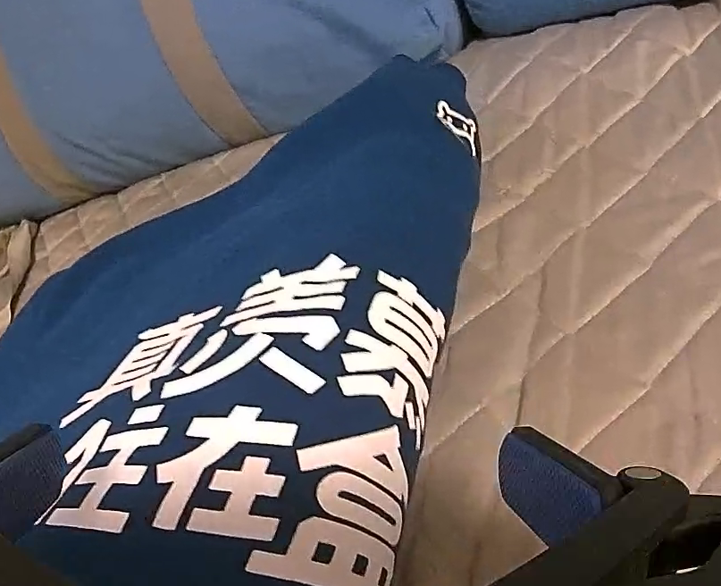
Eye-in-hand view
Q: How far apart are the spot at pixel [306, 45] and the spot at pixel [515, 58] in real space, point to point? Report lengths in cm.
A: 14.2 cm
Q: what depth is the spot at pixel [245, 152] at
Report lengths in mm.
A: 525 mm
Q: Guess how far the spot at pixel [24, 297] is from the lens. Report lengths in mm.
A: 548 mm
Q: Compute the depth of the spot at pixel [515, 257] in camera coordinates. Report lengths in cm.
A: 29.3 cm
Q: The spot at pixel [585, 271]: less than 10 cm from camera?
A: Nope
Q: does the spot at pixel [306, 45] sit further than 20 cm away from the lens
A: Yep
